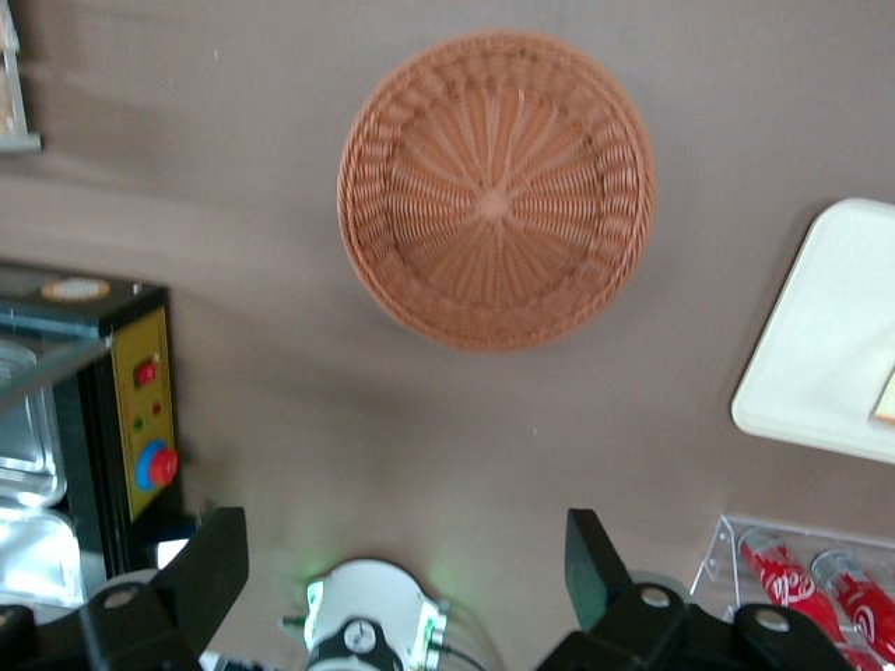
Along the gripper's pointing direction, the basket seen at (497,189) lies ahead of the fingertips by 40.6 centimetres.
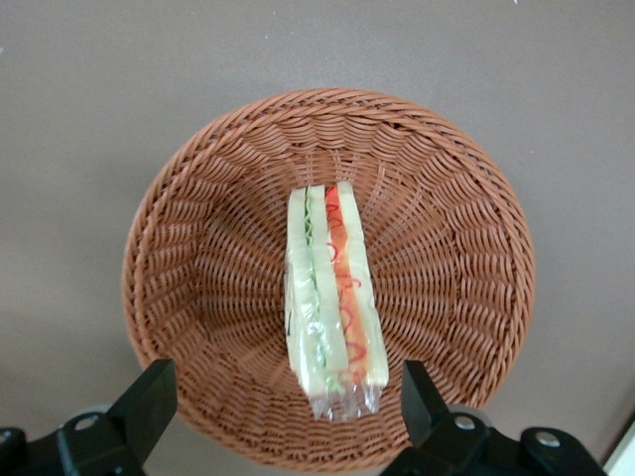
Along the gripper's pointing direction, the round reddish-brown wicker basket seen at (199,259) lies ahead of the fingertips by 15.6 centimetres.
